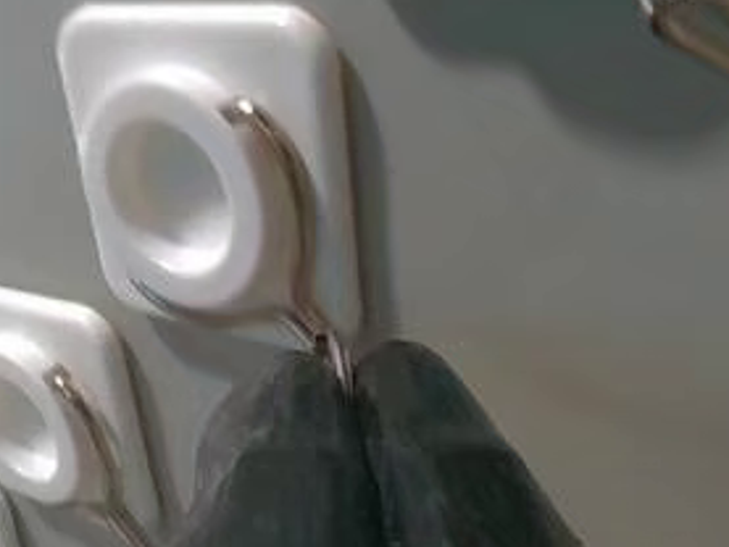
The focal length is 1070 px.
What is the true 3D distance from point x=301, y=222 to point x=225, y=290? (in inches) Close to 0.5 in.
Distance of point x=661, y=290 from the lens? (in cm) Close to 10.0 cm.
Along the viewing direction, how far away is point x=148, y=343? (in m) About 0.150 m.
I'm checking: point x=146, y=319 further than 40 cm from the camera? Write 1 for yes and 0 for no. 0
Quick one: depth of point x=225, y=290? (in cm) 12.4 cm.
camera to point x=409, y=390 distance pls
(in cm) Point x=409, y=390 sits about 9.1 cm away.
